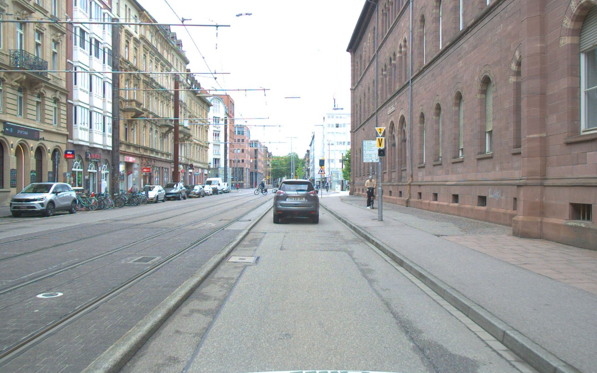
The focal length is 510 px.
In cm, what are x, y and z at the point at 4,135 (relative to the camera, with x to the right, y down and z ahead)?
(-1659, -274, 2874)

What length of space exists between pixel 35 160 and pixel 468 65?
2624cm

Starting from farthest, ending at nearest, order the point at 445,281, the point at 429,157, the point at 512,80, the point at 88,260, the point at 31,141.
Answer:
the point at 31,141 > the point at 429,157 > the point at 512,80 > the point at 88,260 > the point at 445,281

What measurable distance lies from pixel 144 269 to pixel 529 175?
385 inches

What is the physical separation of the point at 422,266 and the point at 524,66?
7.11 metres

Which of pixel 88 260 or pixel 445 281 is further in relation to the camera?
pixel 88 260

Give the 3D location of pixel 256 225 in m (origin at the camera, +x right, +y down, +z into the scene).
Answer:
(-1.53, 1.38, 18.58)

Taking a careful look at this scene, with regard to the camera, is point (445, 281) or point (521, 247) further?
point (521, 247)

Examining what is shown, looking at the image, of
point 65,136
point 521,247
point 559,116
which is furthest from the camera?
point 65,136

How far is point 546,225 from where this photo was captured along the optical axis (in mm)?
12541

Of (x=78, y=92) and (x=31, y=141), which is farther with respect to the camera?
(x=78, y=92)

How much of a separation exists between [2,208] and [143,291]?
26.0 metres

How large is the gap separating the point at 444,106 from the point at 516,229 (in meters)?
11.4

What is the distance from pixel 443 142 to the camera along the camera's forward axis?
24.0 m

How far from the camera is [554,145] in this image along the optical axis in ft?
41.1

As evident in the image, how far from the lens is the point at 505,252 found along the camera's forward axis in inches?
406

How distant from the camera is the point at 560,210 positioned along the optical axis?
39.6 feet

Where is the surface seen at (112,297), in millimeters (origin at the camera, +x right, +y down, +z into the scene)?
(-2360, 1340, 6460)

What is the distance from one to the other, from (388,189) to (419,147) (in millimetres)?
9133

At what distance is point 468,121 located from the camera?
20.5 metres

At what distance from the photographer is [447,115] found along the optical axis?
23343 millimetres

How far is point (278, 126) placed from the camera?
2155 inches

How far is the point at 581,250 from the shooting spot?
10.4m
